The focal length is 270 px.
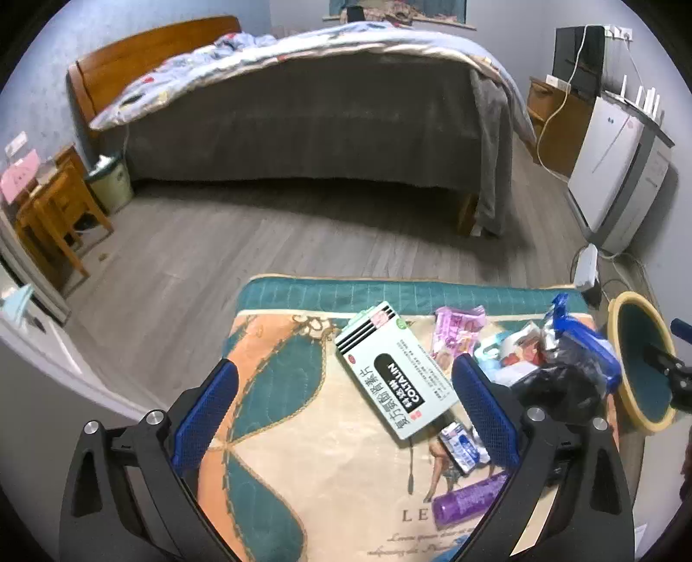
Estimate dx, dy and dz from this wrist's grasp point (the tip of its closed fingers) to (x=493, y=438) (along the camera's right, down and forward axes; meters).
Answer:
(0.048, 0.015, -0.063)

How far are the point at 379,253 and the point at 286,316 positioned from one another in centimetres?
43.5

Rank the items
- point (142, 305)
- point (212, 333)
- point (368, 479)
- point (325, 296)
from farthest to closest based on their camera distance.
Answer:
point (142, 305), point (212, 333), point (325, 296), point (368, 479)

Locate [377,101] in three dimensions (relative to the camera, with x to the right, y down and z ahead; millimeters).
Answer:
(76, -442, 526)

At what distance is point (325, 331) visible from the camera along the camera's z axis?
295 mm

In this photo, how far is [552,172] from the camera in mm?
1064

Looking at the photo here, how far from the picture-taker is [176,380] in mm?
490

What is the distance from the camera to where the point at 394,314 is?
0.876 ft

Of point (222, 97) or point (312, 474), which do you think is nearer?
point (312, 474)

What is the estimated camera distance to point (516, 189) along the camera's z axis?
907 mm

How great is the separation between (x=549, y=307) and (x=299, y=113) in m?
0.713

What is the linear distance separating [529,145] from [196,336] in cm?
189.9

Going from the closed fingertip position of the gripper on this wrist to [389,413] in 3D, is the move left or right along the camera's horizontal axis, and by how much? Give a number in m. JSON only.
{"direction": "right", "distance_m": 0.041}

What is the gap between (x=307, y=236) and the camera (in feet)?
2.435

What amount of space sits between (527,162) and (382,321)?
1467 millimetres

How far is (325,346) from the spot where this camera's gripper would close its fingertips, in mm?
162

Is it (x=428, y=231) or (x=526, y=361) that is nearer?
(x=526, y=361)

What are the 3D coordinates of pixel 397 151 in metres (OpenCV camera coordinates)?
(0.129, -0.336, 0.599)

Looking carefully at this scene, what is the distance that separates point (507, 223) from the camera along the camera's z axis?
768 millimetres

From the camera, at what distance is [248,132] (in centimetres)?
68.7

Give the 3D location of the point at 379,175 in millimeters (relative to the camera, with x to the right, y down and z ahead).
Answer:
(89, -298, 674)

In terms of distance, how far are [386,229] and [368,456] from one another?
0.629m

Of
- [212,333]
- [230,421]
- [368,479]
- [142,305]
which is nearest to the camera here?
[368,479]

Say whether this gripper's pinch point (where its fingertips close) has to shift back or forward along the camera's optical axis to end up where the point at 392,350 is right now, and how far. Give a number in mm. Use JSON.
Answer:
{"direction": "forward", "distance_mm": 120}

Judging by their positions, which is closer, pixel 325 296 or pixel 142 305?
pixel 325 296

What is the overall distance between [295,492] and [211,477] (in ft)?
0.292

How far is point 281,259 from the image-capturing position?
0.692 metres
